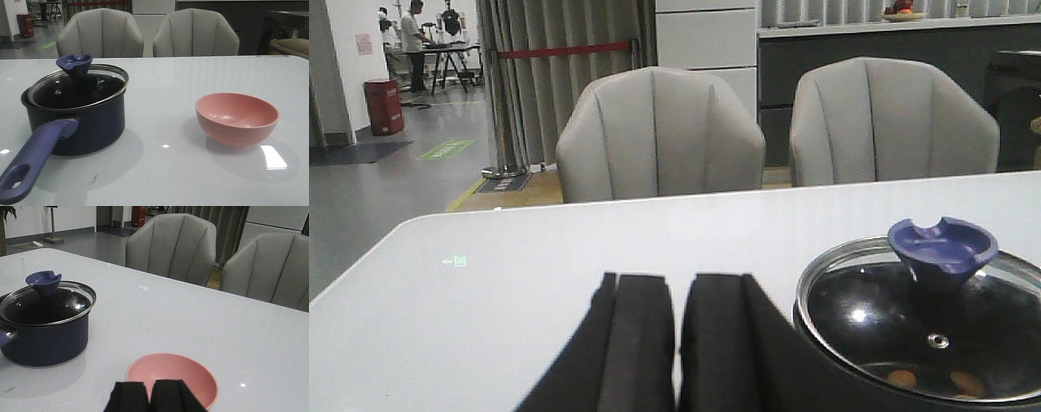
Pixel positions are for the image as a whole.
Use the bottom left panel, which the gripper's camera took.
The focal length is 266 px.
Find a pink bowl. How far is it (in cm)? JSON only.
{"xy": [179, 373], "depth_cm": 45.1}
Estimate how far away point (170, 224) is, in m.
1.410
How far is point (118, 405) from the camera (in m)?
0.094
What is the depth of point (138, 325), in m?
0.645
